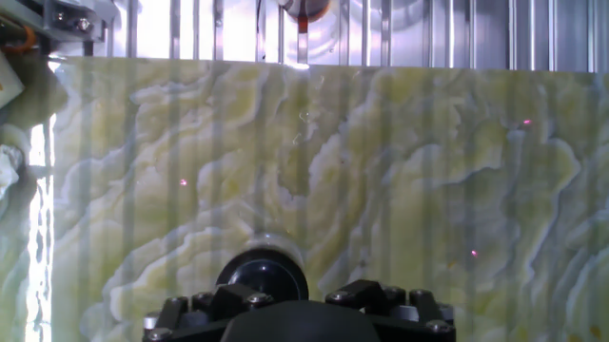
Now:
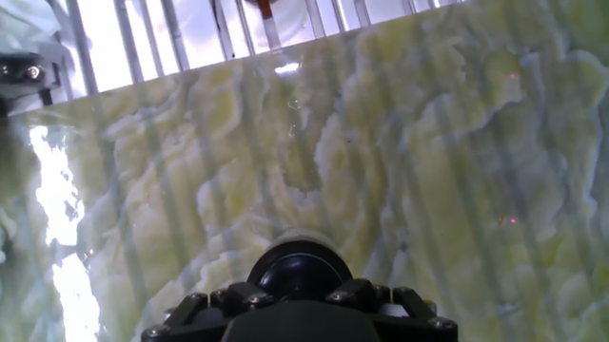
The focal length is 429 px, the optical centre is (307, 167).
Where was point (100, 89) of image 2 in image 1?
[138, 55]
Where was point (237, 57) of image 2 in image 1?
[266, 61]
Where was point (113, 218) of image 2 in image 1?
[121, 171]
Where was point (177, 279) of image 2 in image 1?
[162, 238]
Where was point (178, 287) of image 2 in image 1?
[161, 245]
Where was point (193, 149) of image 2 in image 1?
[207, 131]
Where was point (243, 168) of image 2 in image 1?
[245, 159]
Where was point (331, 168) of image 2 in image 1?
[321, 181]
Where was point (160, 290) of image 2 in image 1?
[145, 243]
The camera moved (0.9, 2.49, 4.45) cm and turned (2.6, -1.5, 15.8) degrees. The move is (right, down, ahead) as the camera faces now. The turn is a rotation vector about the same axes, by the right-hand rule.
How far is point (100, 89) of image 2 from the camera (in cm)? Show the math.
Match in image 1: (138, 55)
Lens distortion: small
Corrected for the turn = (138, 55) rotated by (-2.6, 1.5, -15.8) degrees = (131, 124)
Parallax in y = 124 - 89 = 35 px
Pixels from centre = 124 - 167 = -43 px
Depth = (focal length * move down - pixels from centre * move ahead) / parallax = (429 * 2.49 - (-43) * 4.45) / 35 = (1068.21 - (-191.35)) / 35 = 1259.56 / 35 = 36.0 cm
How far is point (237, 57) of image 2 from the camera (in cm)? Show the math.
Match in image 1: (266, 61)
Lens distortion: small
Corrected for the turn = (266, 61) rotated by (-2.6, 1.5, -15.8) degrees = (253, 95)
Parallax in y = 95 - 57 = 38 px
Pixels from centre = 95 - 167 = -72 px
Depth = (focal length * move down - pixels from centre * move ahead) / parallax = (429 * 2.49 - (-72) * 4.45) / 38 = (1068.21 - (-320.4)) / 38 = 1388.61 / 38 = 36.5 cm
